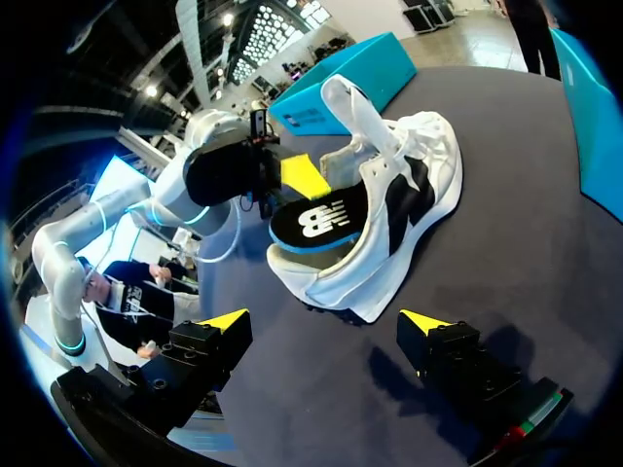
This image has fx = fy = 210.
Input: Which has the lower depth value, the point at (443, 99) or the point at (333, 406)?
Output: point at (333, 406)
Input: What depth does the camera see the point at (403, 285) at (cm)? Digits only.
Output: 20.3
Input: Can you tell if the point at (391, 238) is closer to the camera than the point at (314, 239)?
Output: no
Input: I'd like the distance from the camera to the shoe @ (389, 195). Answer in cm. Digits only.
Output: 16.0
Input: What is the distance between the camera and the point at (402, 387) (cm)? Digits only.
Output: 14.9
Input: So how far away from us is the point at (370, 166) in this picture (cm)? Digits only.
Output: 15.0
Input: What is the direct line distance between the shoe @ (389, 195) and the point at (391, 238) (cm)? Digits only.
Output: 3.8
